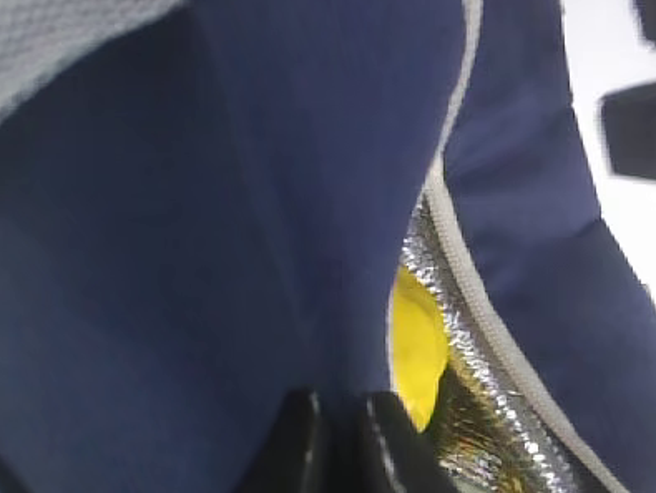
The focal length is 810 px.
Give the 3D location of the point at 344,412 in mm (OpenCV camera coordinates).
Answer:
(2, 23, 115)

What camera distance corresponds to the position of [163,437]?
0.428ft

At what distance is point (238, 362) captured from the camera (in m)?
0.121

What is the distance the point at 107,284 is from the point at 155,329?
0.010 meters

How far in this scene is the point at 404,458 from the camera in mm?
95

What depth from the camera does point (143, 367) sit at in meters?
0.128

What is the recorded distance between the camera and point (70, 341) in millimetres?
132

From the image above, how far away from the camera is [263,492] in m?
0.088

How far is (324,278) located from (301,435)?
0.023m

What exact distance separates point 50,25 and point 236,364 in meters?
0.053

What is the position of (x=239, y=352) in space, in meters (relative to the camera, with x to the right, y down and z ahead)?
(-0.013, 0.016, 0.121)

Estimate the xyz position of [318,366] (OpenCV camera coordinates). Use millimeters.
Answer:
(-1, 17, 113)

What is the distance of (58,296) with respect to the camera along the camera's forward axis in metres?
0.130

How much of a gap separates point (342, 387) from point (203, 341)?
2.4cm

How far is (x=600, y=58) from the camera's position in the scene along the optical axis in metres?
0.340

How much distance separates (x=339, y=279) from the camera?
113mm

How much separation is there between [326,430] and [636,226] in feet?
0.947
